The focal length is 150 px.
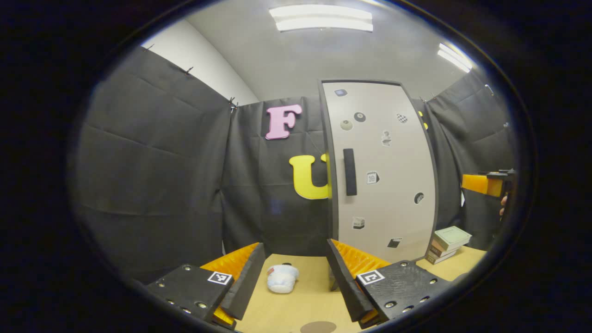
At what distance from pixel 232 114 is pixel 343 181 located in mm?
1353

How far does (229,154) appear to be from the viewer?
1.151 metres

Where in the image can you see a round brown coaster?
(317, 328)

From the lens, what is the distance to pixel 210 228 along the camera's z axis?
850 millimetres

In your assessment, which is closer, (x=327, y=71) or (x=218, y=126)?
(x=218, y=126)

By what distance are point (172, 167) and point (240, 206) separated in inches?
23.32

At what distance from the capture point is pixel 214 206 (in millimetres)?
957

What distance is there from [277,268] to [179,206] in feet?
2.282

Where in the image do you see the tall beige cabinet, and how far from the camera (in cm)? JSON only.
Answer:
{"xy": [384, 185], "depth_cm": 39.2}

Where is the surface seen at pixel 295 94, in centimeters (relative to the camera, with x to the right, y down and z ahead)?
(1.9, -179.5, 280.3)

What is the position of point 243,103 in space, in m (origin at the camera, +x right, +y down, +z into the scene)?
(-0.927, -1.313, 2.299)

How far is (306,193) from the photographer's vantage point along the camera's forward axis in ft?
3.230

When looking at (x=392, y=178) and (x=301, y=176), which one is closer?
(x=392, y=178)

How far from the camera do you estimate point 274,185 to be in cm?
104.8

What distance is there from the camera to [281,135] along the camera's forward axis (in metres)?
1.157

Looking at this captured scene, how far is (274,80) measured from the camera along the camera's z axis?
237.6 centimetres

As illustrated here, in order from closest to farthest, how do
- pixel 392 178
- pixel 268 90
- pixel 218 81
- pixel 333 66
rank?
pixel 392 178
pixel 218 81
pixel 333 66
pixel 268 90

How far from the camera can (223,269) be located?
7.8cm

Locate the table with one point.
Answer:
(296,305)

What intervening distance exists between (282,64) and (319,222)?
2.700 meters
